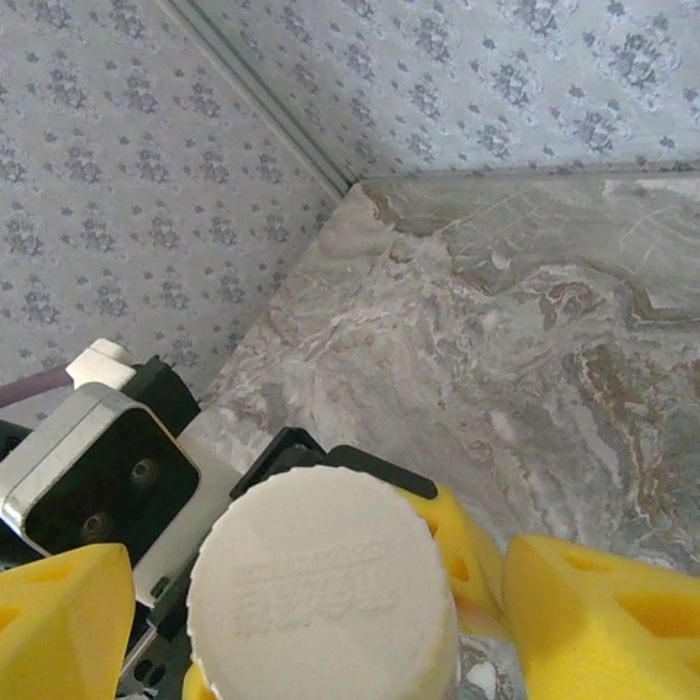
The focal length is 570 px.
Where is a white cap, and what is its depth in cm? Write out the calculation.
Pixel: (320, 597)
Edges: (191, 583), (446, 583)
Size in pixels = 446 - 191 = 255 px
True size ≈ 3.6 cm
Distance = focal length * true size / size in pixels = 570 * 3.6 / 255 = 8.0 cm
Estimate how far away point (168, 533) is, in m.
0.169
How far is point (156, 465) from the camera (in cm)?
15.4
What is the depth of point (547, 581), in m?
0.078
